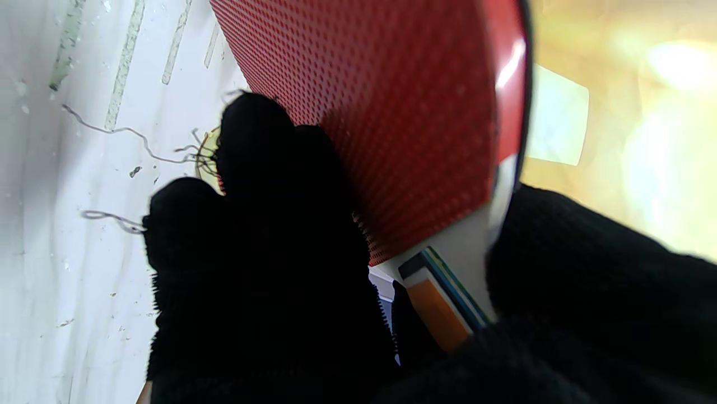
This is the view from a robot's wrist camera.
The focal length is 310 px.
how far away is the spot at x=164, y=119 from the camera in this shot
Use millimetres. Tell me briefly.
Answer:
The distance from the camera to the spot at x=164, y=119 is 264 millimetres.
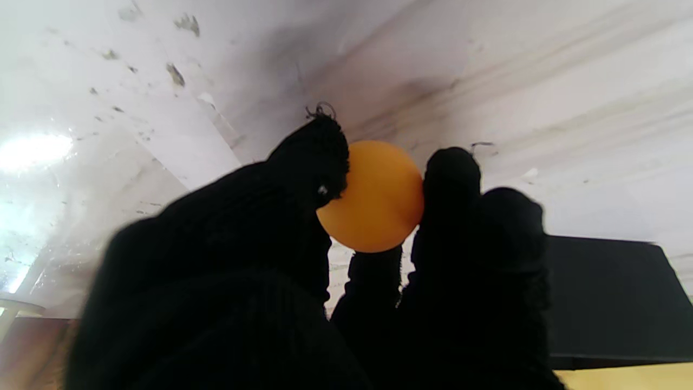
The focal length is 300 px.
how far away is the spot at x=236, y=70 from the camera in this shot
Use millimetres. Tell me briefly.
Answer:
The distance from the camera to the spot at x=236, y=70 is 109 millimetres.
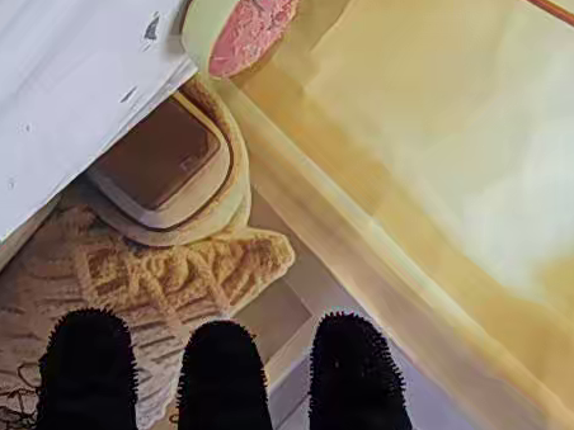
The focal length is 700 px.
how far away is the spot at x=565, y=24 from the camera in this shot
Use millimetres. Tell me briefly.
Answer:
The distance from the camera to the spot at x=565, y=24 is 661 millimetres.
